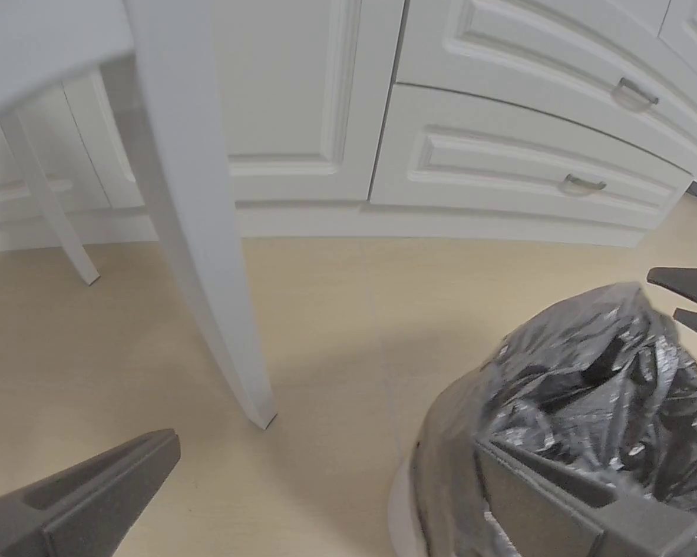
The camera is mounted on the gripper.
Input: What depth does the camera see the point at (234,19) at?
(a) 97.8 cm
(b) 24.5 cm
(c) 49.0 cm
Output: (b) 24.5 cm
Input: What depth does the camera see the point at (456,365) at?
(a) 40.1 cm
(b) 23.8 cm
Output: (a) 40.1 cm
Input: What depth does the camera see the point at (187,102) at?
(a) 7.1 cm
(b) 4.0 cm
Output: (a) 7.1 cm
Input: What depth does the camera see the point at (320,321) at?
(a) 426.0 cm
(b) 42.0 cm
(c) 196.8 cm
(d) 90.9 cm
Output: (b) 42.0 cm
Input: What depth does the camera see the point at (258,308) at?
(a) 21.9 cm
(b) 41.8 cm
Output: (b) 41.8 cm
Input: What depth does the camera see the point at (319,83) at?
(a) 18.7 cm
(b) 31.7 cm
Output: (b) 31.7 cm
